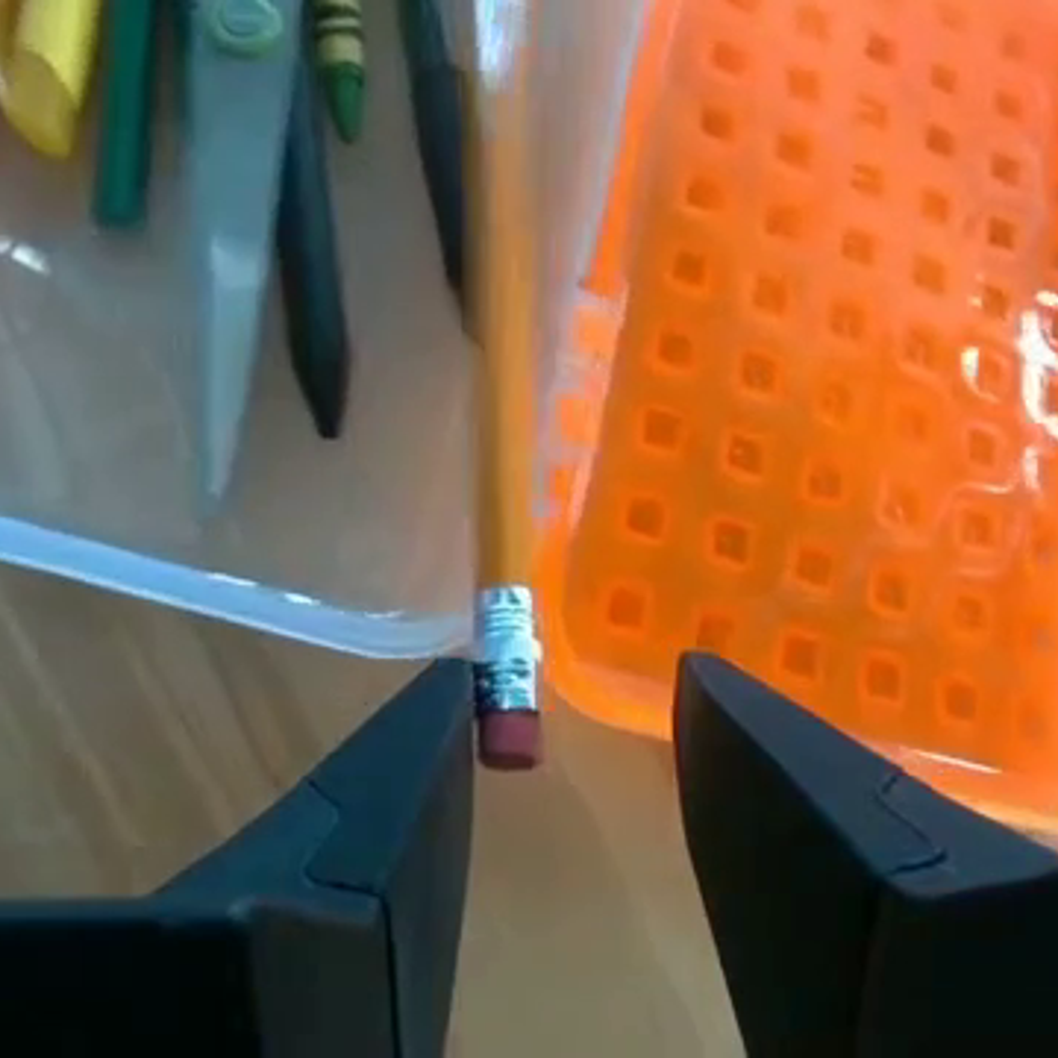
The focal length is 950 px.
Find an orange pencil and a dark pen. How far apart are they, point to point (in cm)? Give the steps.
Orange pencil: at (504, 254), depth ~ 15.6 cm
Dark pen: at (307, 216), depth ~ 15.7 cm
Offset across the image ~ 3.3 cm
Depth offset = 15.7 - 15.6 = 0.1 cm
Distance = sqrt(offset across the image**2 + depth offset**2) = sqrt(3.3**2 + 0.1**2) = 3.3 cm
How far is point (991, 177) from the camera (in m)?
0.210
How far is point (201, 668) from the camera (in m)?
0.152
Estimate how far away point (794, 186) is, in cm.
19.5
